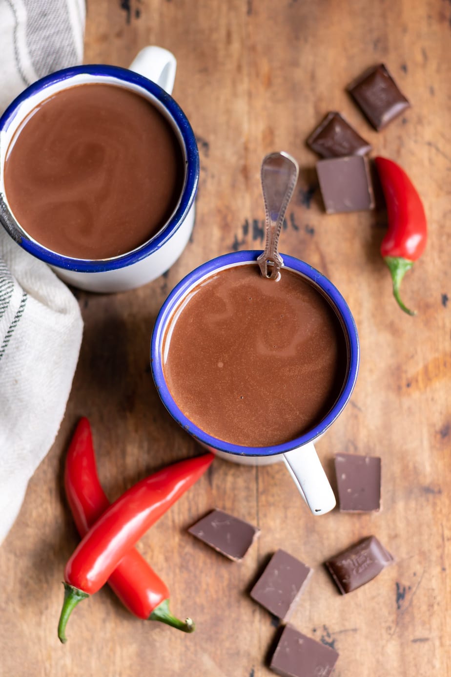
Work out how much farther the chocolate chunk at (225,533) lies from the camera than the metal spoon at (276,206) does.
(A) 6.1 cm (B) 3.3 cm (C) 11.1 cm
(A) 6.1 cm
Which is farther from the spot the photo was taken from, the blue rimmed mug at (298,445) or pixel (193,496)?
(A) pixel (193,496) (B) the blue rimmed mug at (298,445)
(A) pixel (193,496)
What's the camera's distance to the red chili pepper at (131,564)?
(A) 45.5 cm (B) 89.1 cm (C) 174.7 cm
(A) 45.5 cm
